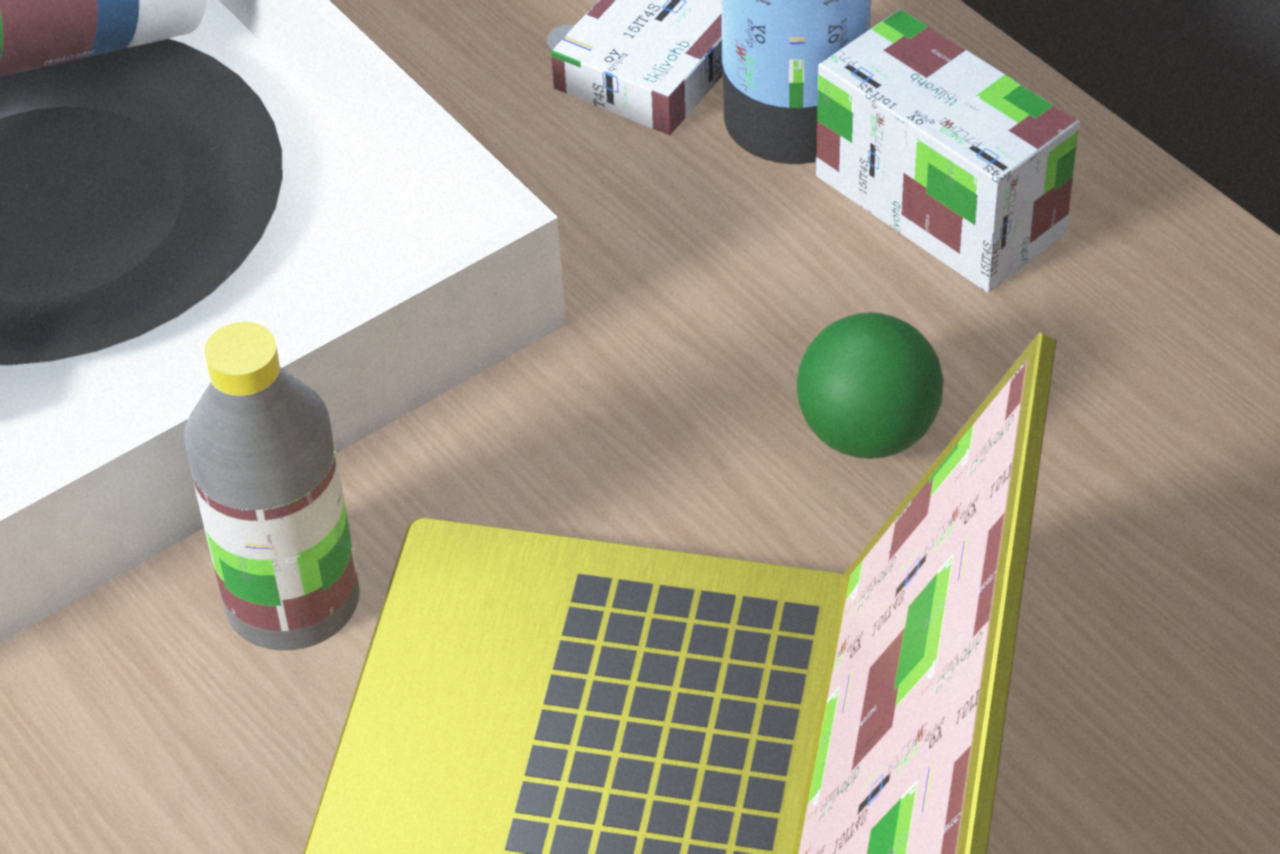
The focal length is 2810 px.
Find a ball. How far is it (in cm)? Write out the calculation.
Location: (870, 385)
Edges: (797, 385), (943, 385)
Span in pixels = 943 - 797 = 146 px
Actual span ≈ 6.7 cm
Depth = focal length · actual span / span in pixels = 2810 · 6.7 / 146 = 129.0 cm
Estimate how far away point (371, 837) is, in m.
1.188
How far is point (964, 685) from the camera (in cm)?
104.5
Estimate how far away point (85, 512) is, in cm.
125.9
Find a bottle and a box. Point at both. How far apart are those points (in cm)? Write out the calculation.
Bottle: at (270, 495), depth ≈ 118.7 cm
Box: at (945, 149), depth ≈ 135.9 cm
Difference in the image plane ≈ 34.5 cm
Depth difference = 135.9 - 118.7 = 17.2 cm
Straight-line distance = √(difference in the image plane² + depth difference²) = √(34.5² + 17.2²) = 38.5 cm
